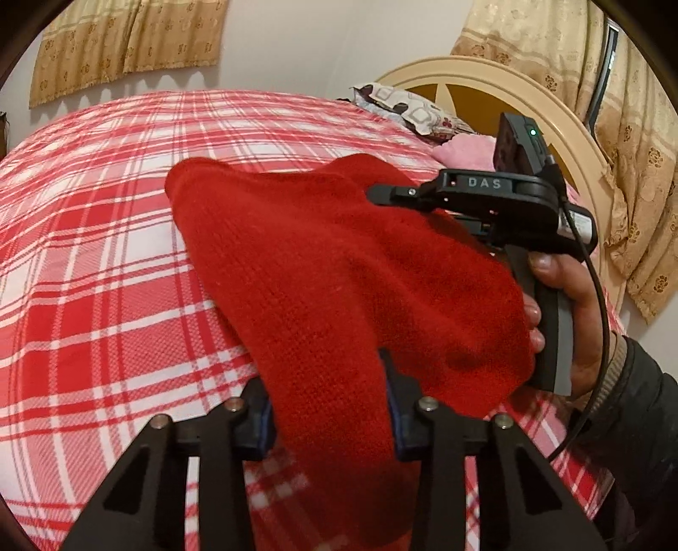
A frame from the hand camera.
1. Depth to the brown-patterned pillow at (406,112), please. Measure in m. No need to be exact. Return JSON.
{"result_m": 0.82}
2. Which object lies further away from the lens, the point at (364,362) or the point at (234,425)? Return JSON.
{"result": "point at (364,362)"}
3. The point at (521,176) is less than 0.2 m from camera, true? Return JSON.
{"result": true}
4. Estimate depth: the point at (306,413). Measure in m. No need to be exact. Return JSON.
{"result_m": 0.08}
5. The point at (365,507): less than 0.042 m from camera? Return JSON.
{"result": false}
